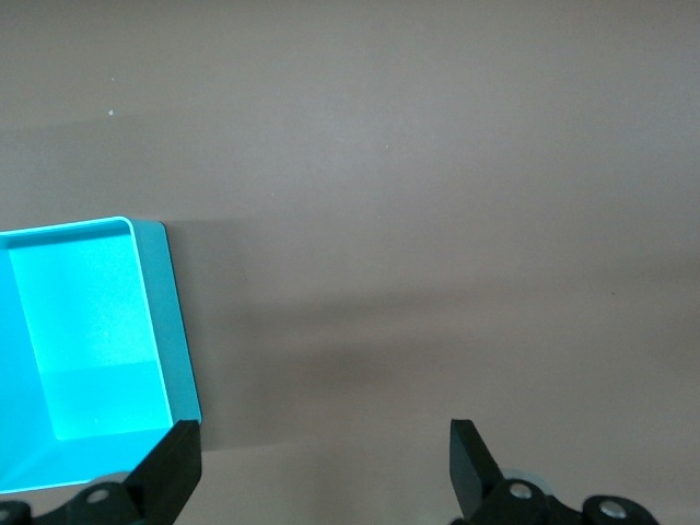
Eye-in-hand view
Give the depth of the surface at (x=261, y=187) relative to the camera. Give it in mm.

568 mm

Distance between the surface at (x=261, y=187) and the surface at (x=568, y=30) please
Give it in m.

0.442 m

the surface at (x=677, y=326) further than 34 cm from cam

yep

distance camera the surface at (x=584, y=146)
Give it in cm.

55.8 cm

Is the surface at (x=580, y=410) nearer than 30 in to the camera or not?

yep

